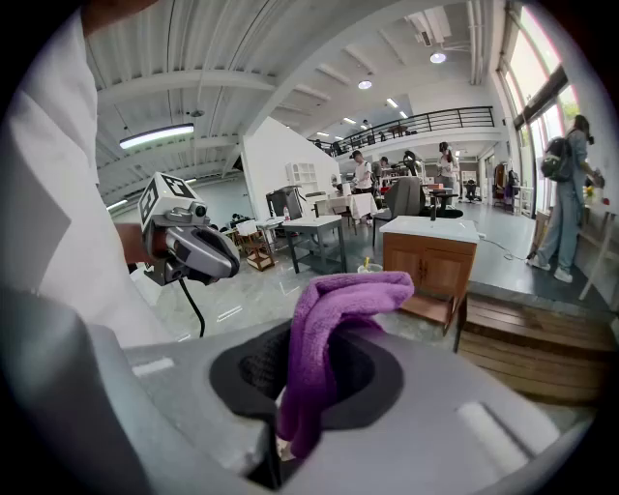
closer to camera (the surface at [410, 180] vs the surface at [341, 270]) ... The surface at [410, 180].
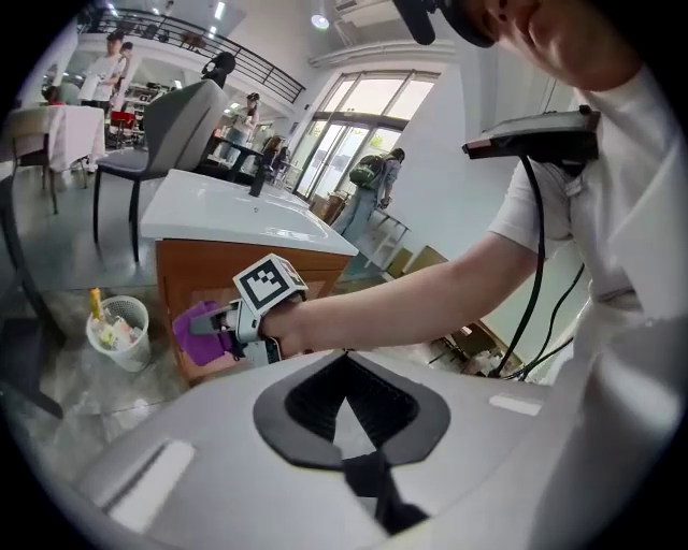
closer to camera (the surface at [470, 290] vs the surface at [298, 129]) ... The surface at [470, 290].
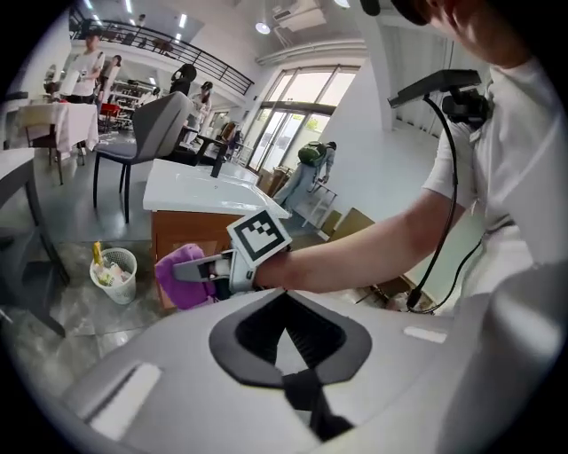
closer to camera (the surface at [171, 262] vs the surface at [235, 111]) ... The surface at [171, 262].
